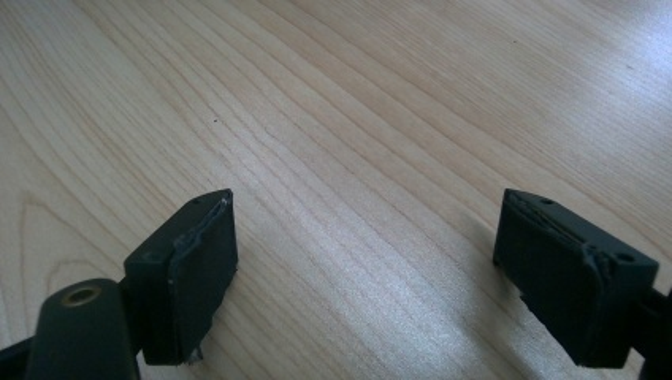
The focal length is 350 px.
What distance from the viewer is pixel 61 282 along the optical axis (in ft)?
0.33

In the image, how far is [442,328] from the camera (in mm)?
94

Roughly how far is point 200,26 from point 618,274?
172mm

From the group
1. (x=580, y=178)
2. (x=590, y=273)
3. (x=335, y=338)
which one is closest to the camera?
(x=590, y=273)

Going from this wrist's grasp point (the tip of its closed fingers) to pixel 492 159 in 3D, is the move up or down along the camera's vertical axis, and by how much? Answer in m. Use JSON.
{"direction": "up", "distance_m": 0.019}

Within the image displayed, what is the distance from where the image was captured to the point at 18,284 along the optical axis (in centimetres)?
10.1

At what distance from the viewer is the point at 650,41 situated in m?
0.15

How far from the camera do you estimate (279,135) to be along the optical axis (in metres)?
0.13

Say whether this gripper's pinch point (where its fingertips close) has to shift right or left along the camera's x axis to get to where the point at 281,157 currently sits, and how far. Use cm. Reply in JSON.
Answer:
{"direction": "left", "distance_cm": 2.8}

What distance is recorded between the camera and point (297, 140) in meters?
0.12

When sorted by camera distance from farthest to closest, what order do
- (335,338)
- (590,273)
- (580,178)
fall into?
1. (580,178)
2. (335,338)
3. (590,273)

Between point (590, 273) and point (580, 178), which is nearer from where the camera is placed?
point (590, 273)

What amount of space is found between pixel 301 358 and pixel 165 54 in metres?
0.13

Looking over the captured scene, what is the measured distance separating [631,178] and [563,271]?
0.08 metres

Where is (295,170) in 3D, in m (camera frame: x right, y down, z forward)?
(-0.013, -0.007, 0.119)

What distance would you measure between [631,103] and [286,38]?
14.2 centimetres

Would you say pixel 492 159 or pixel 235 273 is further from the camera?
pixel 492 159

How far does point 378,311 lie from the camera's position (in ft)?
0.32

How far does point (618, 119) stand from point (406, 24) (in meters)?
0.09

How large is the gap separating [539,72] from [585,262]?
10.8 cm

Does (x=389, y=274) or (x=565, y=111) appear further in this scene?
(x=565, y=111)

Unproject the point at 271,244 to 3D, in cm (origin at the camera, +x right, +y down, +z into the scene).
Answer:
(-1.9, 1.7, 10.6)

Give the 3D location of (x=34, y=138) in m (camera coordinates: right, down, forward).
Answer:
(-0.111, -0.019, 0.126)

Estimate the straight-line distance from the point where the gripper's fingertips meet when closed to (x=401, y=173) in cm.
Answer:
2.1

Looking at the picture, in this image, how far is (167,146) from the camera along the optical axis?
0.407 feet

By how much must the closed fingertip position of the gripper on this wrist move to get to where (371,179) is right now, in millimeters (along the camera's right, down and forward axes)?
(4, -12, 4)

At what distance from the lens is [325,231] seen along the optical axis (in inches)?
4.24
